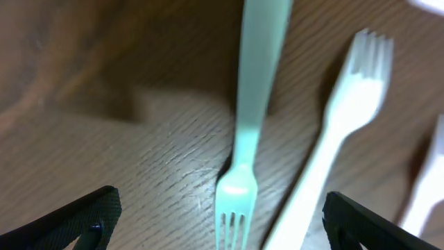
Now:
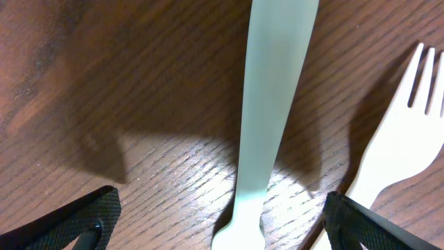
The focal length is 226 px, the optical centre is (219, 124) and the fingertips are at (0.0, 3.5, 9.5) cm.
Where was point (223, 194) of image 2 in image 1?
[224, 149]
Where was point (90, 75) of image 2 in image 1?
[124, 53]
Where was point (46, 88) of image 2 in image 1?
[89, 64]
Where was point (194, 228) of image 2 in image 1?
[201, 178]
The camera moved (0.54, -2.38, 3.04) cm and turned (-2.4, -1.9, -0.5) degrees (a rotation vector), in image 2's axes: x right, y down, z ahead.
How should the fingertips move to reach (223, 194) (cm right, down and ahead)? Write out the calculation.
Match in image 1: (224, 149)
Lens distortion: small
Without the rotation = (224, 149) rotated by (2.4, 1.9, 0.5) degrees = (231, 140)
Shift in y = 140 − 194 = -54 px
Pixels from centre = 140 − 124 = 16 px
Depth = (focal length × move down − pixels from centre × move ahead) ÷ shift = (226 × (-2.38) − 16 × 3.04) ÷ (-54) = (-537.88 − 48.64) ÷ (-54) = -586.52 ÷ (-54) = 10.9 cm
Right of the camera = (x − centre x) × depth ÷ focal length = (223 − 219) × 10.9 ÷ 226 = 0.2 cm
Down from the camera = (y − centre y) × depth ÷ focal length = (194 − 124) × 10.9 ÷ 226 = 3.4 cm
Offset = (right, down, depth) − fingertips = (0.2, 3.4, 10.9) − (0.0, 3.5, 9.5) = (0.2, -0.1, 1.4) cm
Would closing now pinch that exact spot? maybe
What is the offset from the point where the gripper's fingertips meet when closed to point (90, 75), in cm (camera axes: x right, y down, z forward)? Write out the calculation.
Match in image 1: (124, 53)
Lens distortion: small
Without the rotation = (124, 53) rotated by (2.4, 1.9, 0.5) degrees = (132, 43)
Shift in x = 132 − 90 = 42 px
Pixels from centre = 132 − 219 = -87 px
Depth = (focal length × move right − pixels from centre × move ahead) ÷ shift = (226 × 0.54 − (-87) × 3.04) ÷ 42 = (122.04 − (-264.48)) ÷ 42 = 386.52 ÷ 42 = 9.2 cm
Right of the camera = (x − centre x) × depth ÷ focal length = (90 − 219) × 9.2 ÷ 226 = -5.3 cm
Down from the camera = (y − centre y) × depth ÷ focal length = (75 − 124) × 9.2 ÷ 226 = -2.0 cm
Offset = (right, down, depth) − fingertips = (-5.3, -2.0, 9.2) − (0.0, 3.5, 9.5) = (-5.3, -5.5, -0.3) cm
Would closing now pinch that exact spot? no
